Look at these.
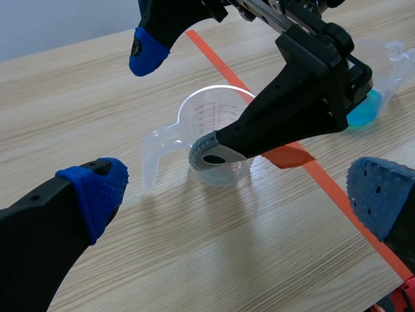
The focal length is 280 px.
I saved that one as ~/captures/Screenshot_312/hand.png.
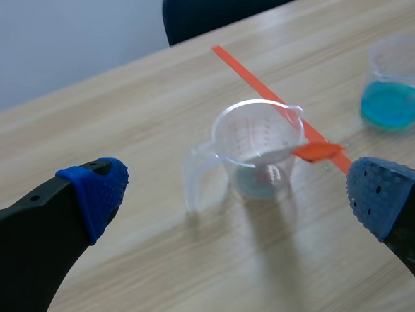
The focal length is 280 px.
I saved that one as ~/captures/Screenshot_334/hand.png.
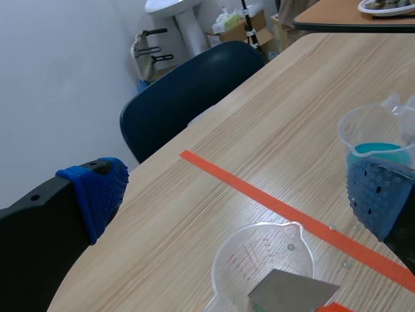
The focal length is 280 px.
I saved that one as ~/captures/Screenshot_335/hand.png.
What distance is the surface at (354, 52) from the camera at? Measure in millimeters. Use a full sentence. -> The range from the camera to the surface at (354, 52) is 623 mm.
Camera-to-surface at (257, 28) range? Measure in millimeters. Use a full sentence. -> The surface at (257, 28) lies at roughly 2153 mm from the camera.
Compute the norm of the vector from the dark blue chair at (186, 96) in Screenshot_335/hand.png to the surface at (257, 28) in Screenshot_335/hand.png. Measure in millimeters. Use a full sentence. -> The actual distance between the dark blue chair at (186, 96) in Screenshot_335/hand.png and the surface at (257, 28) in Screenshot_335/hand.png is close to 1727 mm.
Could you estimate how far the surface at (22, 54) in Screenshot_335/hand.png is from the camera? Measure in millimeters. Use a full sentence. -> In camera coordinates, the surface at (22, 54) in Screenshot_335/hand.png has a depth of 1438 mm.
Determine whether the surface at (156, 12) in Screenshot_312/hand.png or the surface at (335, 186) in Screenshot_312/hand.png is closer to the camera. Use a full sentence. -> In the depth comparison of the surface at (156, 12) in Screenshot_312/hand.png and the surface at (335, 186) in Screenshot_312/hand.png, the closer one is the surface at (156, 12) in Screenshot_312/hand.png.
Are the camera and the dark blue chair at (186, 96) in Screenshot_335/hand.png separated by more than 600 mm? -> Yes
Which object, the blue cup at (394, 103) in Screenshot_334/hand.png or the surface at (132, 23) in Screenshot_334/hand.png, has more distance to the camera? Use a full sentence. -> Of the blue cup at (394, 103) in Screenshot_334/hand.png and the surface at (132, 23) in Screenshot_334/hand.png, the more remote from the camera is the surface at (132, 23) in Screenshot_334/hand.png.
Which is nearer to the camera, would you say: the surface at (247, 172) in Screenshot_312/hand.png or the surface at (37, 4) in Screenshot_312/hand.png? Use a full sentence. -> Between the surface at (247, 172) in Screenshot_312/hand.png and the surface at (37, 4) in Screenshot_312/hand.png, the one closer to the camera is the surface at (247, 172) in Screenshot_312/hand.png.
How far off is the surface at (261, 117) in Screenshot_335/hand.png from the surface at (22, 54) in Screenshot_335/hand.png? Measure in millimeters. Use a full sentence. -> Between the surface at (22, 54) in Screenshot_335/hand.png and the surface at (261, 117) in Screenshot_335/hand.png, the distance is 1441 mm.
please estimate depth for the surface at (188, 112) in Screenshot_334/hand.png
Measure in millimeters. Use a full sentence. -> The picture puts the surface at (188, 112) in Screenshot_334/hand.png at a depth of 464 mm.
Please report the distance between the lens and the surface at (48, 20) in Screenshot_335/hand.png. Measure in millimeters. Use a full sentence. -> The estimated depth of the surface at (48, 20) in Screenshot_335/hand.png from the camera is 1575 mm.
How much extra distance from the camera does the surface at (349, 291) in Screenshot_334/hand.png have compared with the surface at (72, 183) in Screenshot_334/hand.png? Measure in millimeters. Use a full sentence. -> The camera's distance to the surface at (349, 291) in Screenshot_334/hand.png is greater than its distance to the surface at (72, 183) in Screenshot_334/hand.png by 174 mm.
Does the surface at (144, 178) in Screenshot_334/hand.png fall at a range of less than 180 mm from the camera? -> No
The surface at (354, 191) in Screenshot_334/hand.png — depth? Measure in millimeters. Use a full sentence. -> The surface at (354, 191) in Screenshot_334/hand.png is at a depth of 104 mm.
